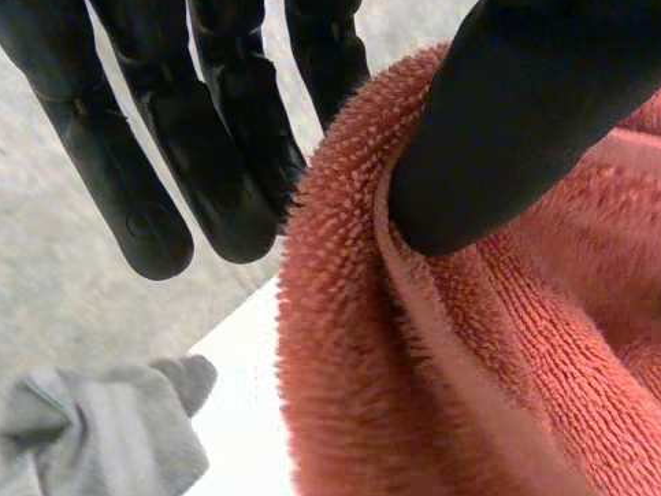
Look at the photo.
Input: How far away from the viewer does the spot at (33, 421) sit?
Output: ~45.7cm.
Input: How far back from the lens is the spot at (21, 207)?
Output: ~58.6cm.
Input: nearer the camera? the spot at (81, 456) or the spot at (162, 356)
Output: The spot at (81, 456).
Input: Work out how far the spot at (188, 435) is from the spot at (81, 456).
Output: ~8.1cm.
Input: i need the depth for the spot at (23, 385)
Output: ~45.6cm.
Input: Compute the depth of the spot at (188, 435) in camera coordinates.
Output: ~41.9cm.
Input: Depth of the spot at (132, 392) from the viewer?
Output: ~43.6cm.
